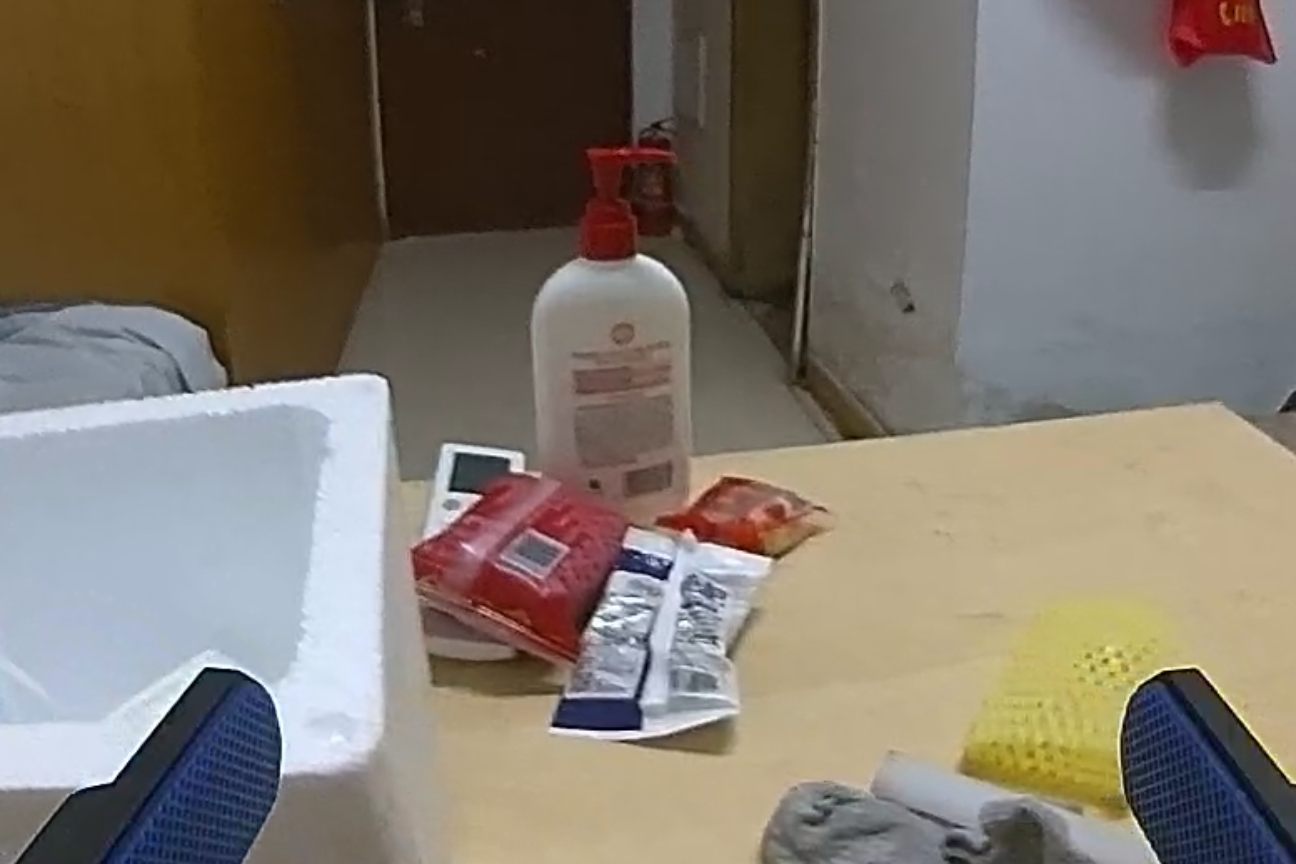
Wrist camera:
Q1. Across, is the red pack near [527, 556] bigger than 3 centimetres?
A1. Yes

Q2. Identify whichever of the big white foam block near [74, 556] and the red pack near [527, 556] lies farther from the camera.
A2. The red pack.

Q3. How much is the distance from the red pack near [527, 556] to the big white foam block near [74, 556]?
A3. About 0.192 metres apart.

